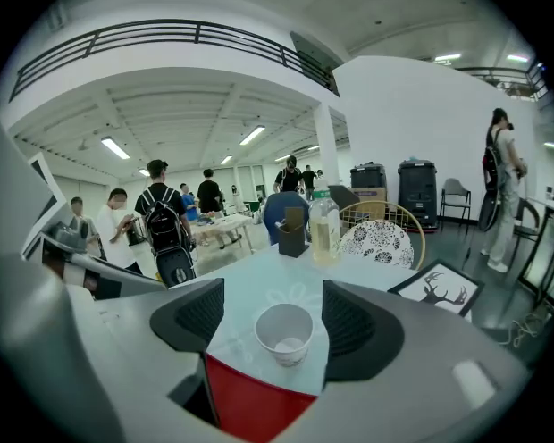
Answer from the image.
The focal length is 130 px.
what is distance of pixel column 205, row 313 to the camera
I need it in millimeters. Close to 64 millimeters.
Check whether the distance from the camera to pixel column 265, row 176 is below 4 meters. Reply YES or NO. NO
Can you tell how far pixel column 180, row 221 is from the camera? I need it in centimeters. About 123.6 centimeters from the camera.
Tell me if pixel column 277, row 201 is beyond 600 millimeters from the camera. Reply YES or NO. YES
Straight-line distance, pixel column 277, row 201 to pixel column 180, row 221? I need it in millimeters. Roughly 1025 millimeters in a straight line.
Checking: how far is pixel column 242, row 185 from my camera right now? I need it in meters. Estimated at 5.197 meters.
